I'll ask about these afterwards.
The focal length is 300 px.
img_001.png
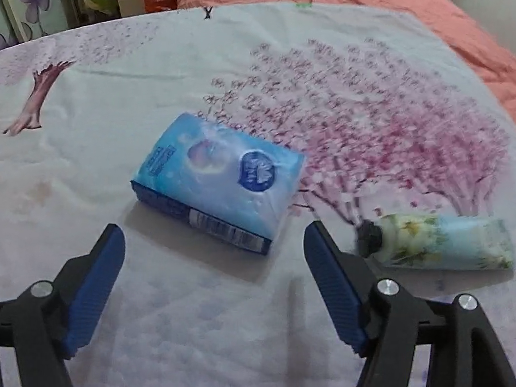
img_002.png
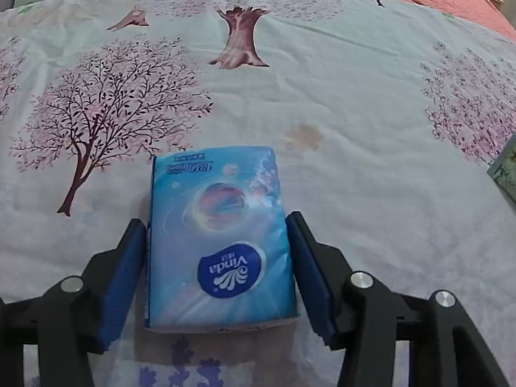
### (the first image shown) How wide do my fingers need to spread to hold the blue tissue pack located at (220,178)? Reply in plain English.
The true width of the blue tissue pack located at (220,178) is 2.8 inches.

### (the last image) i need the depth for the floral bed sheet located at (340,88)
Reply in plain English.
The floral bed sheet located at (340,88) is at a depth of 7.1 inches.

